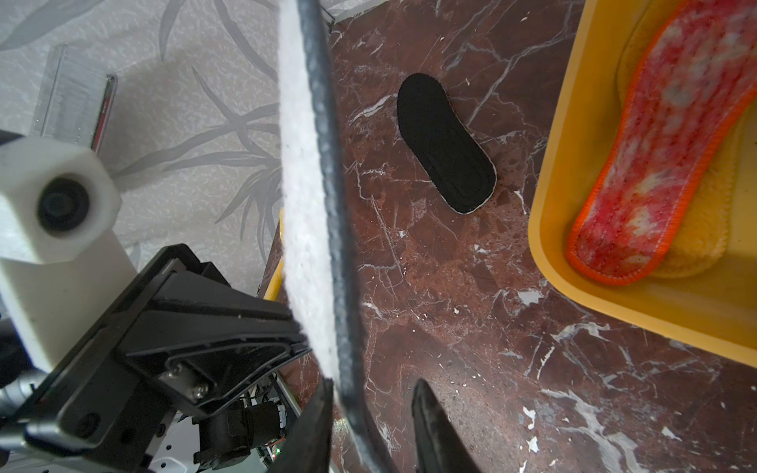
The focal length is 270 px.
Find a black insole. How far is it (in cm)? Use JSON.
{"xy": [458, 166], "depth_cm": 32.4}
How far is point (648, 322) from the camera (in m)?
0.153
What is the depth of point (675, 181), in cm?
18.6
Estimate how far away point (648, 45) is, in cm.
21.0
